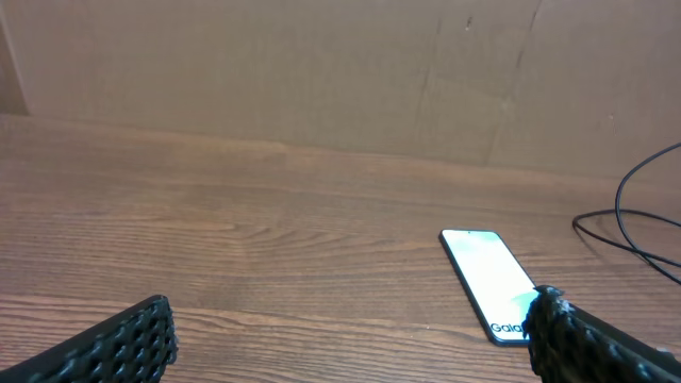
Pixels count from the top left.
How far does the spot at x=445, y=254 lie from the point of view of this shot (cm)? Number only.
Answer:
39.2
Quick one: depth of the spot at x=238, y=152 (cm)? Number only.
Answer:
55.9
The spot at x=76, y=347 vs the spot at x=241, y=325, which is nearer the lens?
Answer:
spot at x=76, y=347
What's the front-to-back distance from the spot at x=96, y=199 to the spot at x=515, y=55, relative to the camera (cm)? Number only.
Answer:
14.6
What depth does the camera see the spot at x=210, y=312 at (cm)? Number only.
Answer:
29.1
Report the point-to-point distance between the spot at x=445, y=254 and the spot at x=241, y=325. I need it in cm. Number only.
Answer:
23.1
